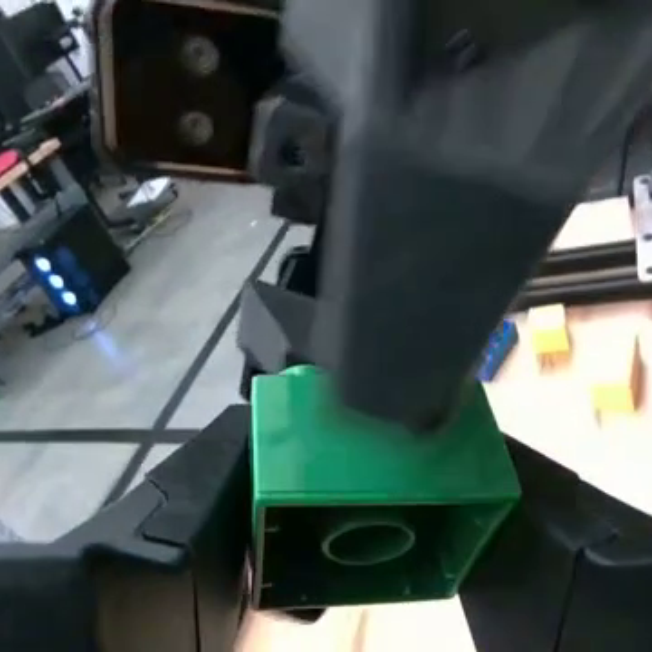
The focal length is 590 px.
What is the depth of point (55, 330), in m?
3.492
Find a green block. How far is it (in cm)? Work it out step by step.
Location: (377, 489)
Opposite edges: (252, 489), (520, 489)
Size in pixels = 520 − 252 = 268 px
Real size ≈ 3.3 cm
Distance = focal length × real size / size in pixels = 590 × 3.3 / 268 = 7.3 cm
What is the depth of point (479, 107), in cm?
6.1
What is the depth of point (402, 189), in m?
0.062
